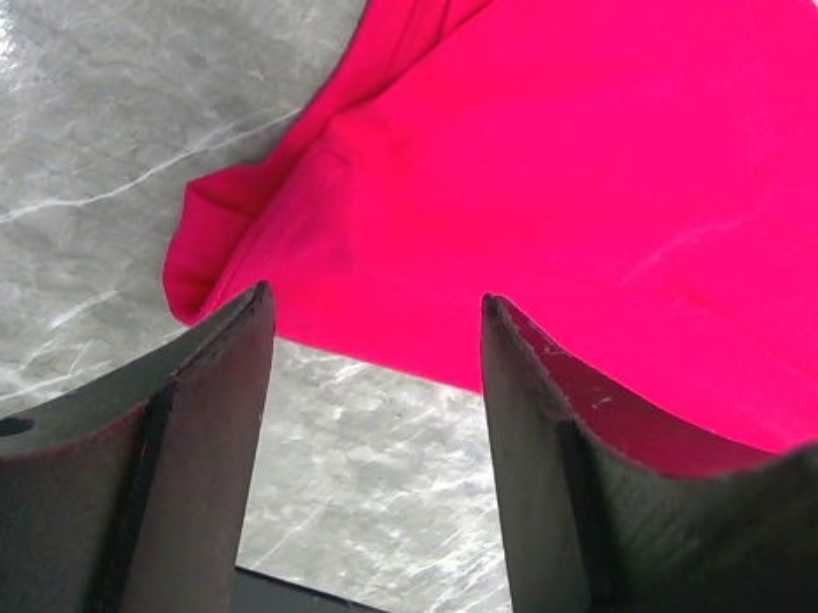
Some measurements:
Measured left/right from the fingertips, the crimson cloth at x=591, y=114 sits 9 cm right.
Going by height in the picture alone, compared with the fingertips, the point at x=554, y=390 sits lower.
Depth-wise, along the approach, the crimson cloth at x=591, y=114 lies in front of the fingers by 15 cm.
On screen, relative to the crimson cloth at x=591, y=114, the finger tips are lower.
